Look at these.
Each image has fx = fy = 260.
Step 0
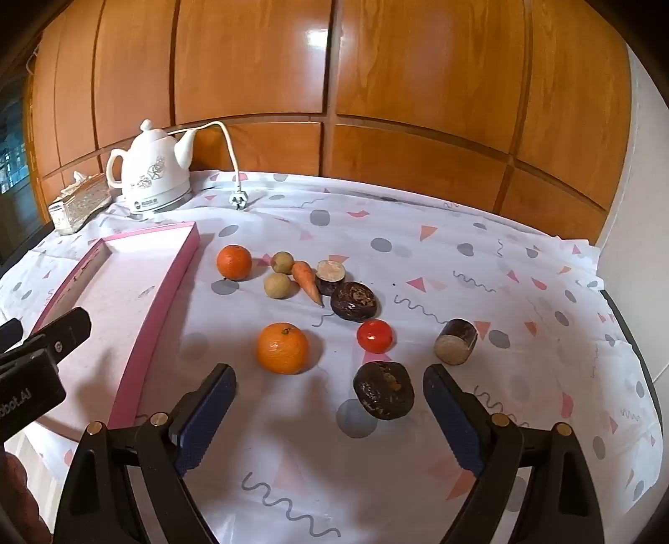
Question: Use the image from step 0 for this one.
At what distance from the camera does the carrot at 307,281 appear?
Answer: That's 261 mm.

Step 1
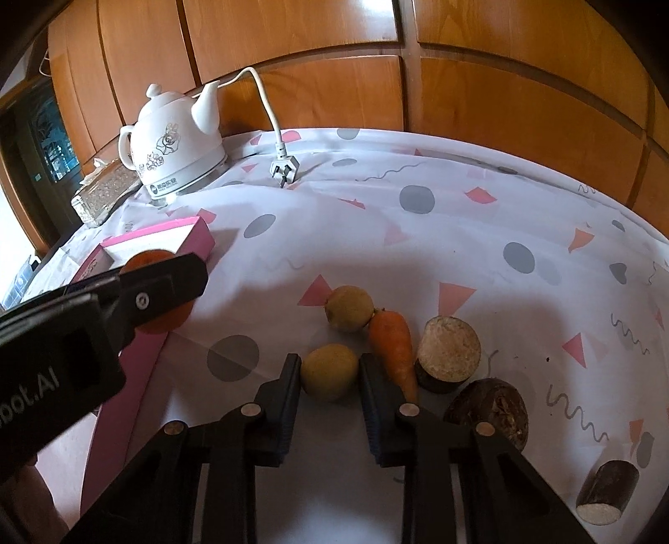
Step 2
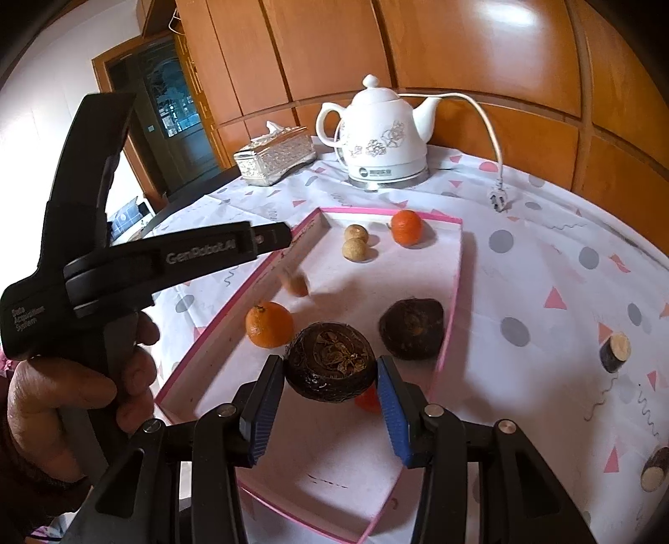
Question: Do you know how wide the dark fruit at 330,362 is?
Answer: roughly 42 mm

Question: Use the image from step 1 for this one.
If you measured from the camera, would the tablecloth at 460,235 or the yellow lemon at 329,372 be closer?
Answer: The yellow lemon is in front.

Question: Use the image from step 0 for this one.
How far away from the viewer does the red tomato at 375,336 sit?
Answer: About 206 mm.

